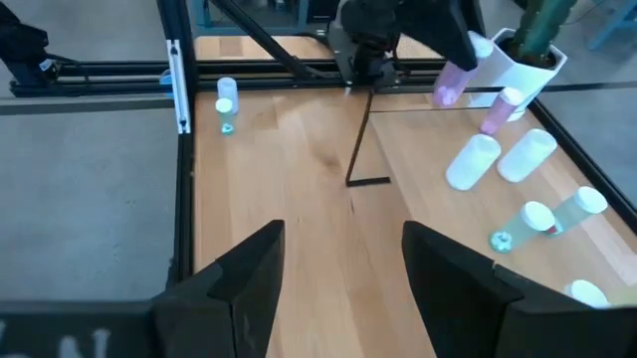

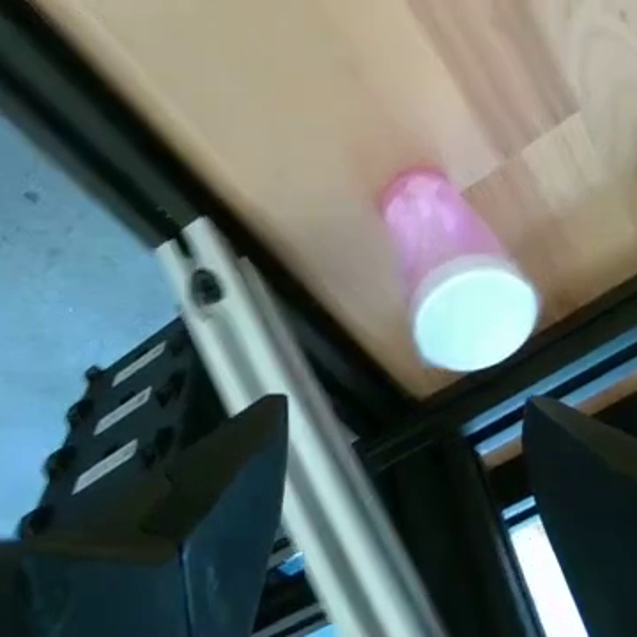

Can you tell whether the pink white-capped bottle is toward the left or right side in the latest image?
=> Right
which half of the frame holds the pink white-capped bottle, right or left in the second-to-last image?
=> Right
